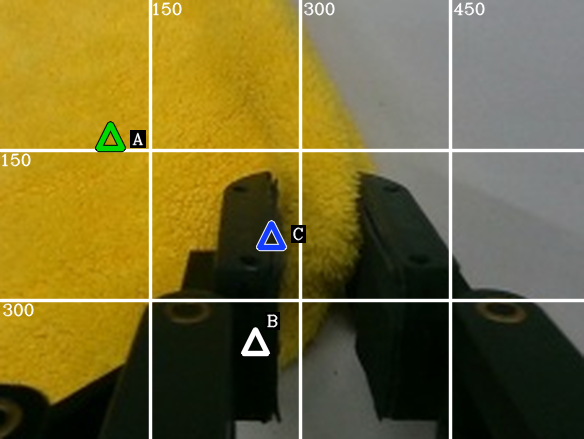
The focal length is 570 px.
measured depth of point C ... 8.1 cm
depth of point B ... 7.5 cm
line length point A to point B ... 7.5 cm
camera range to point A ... 12.9 cm
